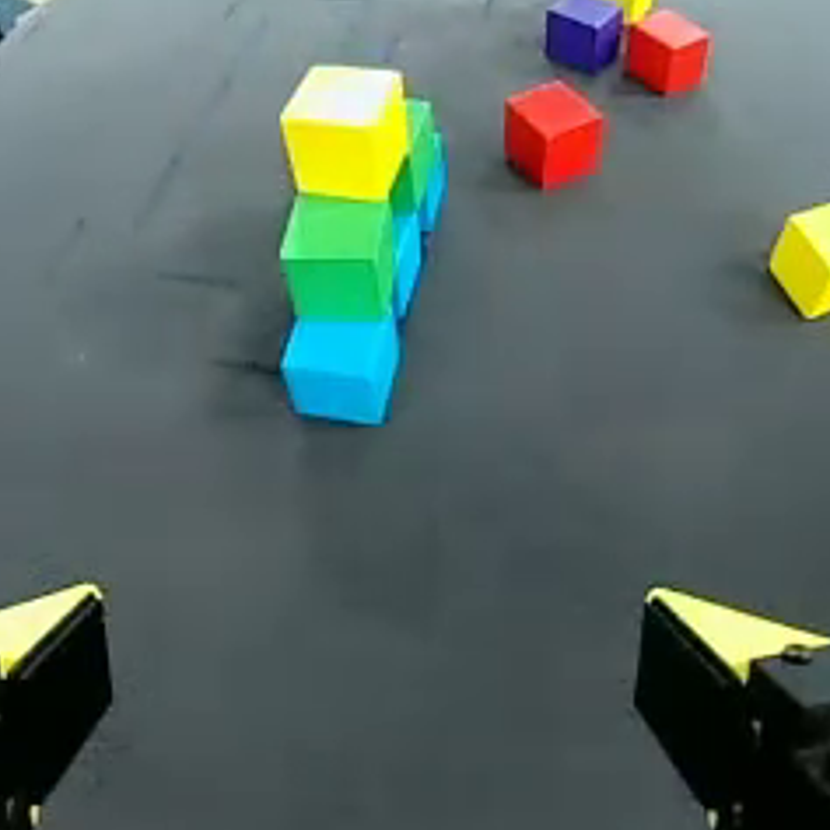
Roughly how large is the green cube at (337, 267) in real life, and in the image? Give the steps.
True size ~ 3.7 cm
Opposite edges: (337, 201), (337, 320)
Size in the image = 320 - 201 = 119 px
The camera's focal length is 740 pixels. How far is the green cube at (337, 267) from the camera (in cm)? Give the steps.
Distance = focal length * true size / size in the image = 740 * 3.7 / 119 = 23.0 cm
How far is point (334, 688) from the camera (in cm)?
20.0
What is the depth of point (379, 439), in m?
0.248
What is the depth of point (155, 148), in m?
0.360
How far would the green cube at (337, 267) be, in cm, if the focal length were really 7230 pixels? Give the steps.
Distance = focal length * true size / size in the image = 7230 * 3.7 / 119 = 224.8 cm
